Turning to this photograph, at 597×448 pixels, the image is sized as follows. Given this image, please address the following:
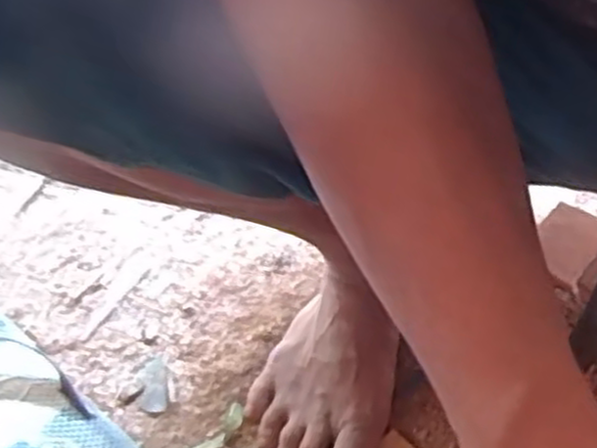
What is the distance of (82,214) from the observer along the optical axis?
716 mm

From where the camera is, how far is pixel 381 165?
24.4 cm

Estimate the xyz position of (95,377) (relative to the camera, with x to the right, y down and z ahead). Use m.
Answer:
(-0.149, 0.118, 0.609)

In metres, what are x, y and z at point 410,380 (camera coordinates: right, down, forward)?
(0.082, 0.117, 0.561)

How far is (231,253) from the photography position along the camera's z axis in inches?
26.01

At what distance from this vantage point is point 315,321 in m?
0.58

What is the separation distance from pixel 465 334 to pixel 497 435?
0.03 m

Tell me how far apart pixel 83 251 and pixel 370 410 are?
0.29 metres

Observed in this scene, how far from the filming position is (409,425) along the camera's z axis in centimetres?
54.3

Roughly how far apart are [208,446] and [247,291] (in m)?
0.13

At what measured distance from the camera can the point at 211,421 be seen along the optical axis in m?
0.57

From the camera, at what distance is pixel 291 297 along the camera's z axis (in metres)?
0.62

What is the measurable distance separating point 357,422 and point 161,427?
14.6 cm

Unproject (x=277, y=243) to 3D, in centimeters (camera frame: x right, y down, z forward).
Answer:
(-1.5, 1.8, 65.8)

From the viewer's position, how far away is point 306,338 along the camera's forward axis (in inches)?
22.64

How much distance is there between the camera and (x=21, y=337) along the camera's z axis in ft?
2.08
